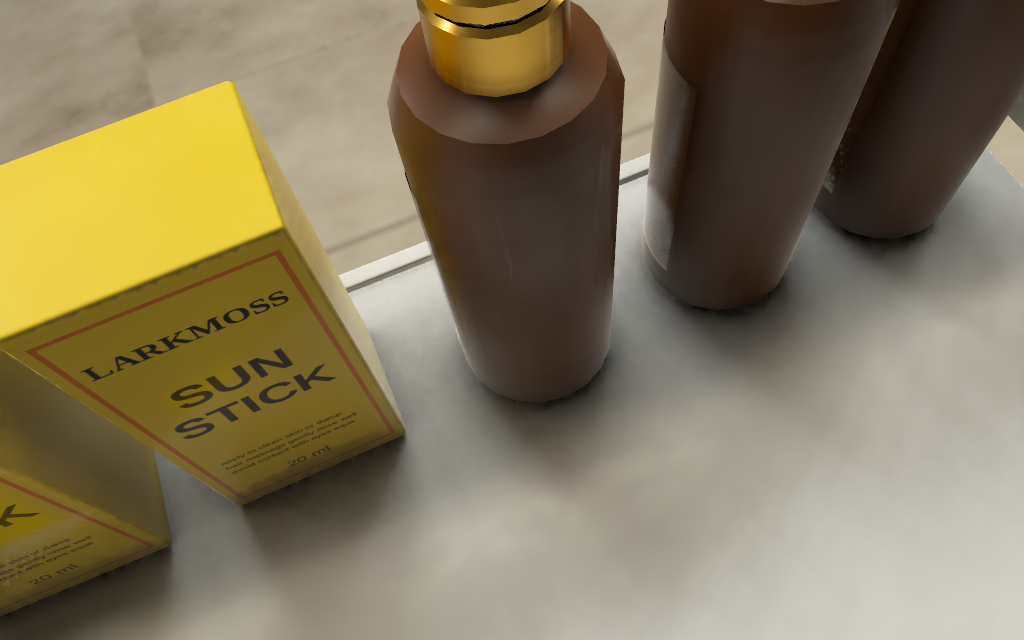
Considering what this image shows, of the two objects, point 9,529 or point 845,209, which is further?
point 845,209

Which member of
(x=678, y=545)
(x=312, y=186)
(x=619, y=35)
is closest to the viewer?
(x=678, y=545)

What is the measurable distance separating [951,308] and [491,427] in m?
0.162

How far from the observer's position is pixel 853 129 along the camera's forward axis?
0.255 metres

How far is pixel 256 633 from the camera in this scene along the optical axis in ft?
0.810

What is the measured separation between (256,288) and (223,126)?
0.117ft

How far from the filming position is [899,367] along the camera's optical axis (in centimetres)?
26.8

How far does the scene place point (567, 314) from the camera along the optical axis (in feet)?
0.722

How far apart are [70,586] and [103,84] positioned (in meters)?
0.977

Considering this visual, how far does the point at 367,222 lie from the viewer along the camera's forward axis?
36.41 inches

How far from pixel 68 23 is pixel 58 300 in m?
1.168

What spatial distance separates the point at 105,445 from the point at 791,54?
214 mm

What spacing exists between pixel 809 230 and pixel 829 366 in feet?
0.177

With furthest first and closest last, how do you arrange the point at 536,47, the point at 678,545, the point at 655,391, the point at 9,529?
1. the point at 655,391
2. the point at 678,545
3. the point at 9,529
4. the point at 536,47

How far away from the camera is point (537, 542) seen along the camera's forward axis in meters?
0.252

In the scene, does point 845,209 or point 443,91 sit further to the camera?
point 845,209

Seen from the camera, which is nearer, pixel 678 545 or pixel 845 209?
pixel 678 545

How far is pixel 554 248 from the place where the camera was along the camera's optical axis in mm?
188

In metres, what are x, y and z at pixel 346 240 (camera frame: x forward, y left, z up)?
(0.916, 0.187, 0.090)

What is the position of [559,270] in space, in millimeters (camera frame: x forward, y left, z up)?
(198, -12, 12)

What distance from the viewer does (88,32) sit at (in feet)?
3.635

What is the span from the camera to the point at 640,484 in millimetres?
258

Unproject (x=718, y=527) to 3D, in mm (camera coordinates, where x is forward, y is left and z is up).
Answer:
(250, -64, -64)
